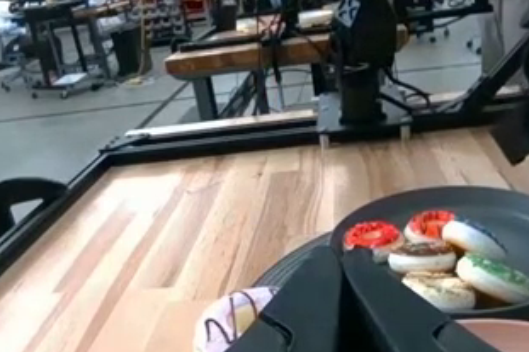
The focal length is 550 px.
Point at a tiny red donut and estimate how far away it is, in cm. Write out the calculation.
Pixel: (371, 235)
Endpoints: (343, 236), (399, 233)
Apparent span = sqrt((399 - 343)^2 + (236 - 233)^2) = 56 px
Actual span: about 4.7 cm
Depth = focal length * actual span / apparent span = 550 * 4.7 / 56 = 46.2 cm
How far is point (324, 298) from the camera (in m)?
0.080
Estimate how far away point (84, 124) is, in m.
3.871
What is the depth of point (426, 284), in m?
0.365
